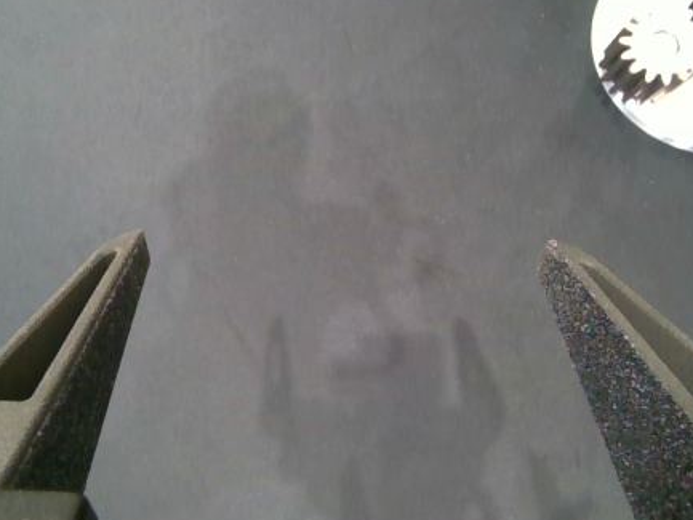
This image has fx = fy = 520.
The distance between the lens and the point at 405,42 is 0.311 metres.
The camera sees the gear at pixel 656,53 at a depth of 0.266 metres.
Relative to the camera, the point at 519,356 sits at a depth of 0.289 metres.
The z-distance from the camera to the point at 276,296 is 0.299 metres.
